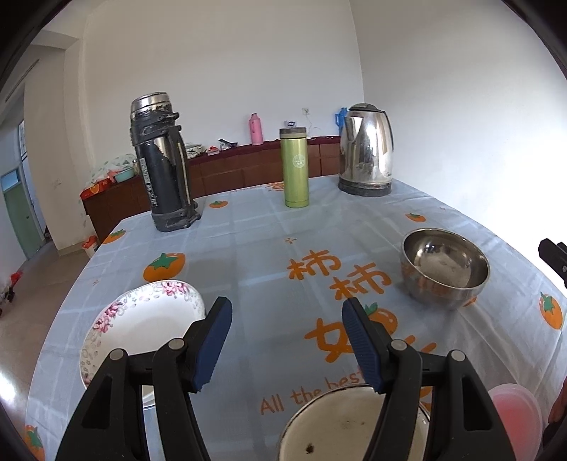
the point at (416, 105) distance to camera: 1.45 meters
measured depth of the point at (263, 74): 1.88 meters
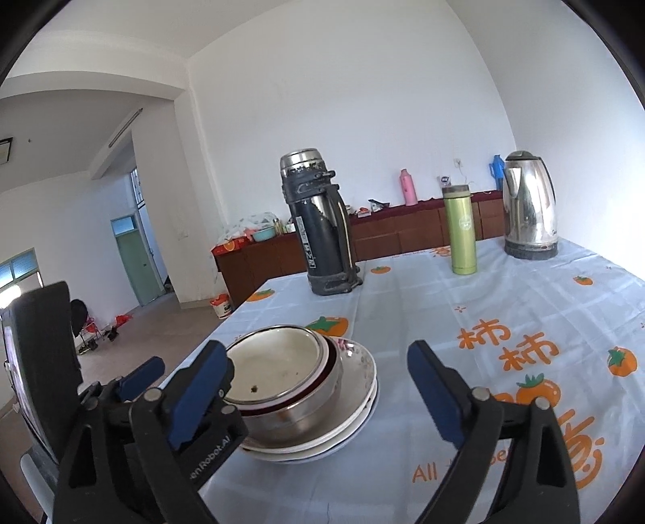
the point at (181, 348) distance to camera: 2.36 meters
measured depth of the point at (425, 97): 1.85 meters
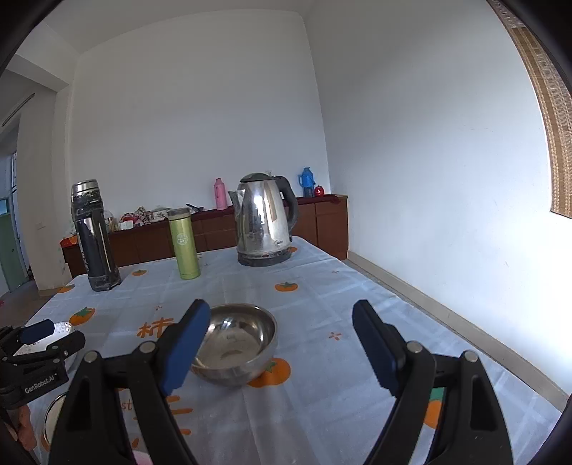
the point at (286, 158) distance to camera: 2.58 meters
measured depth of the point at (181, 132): 2.18 meters
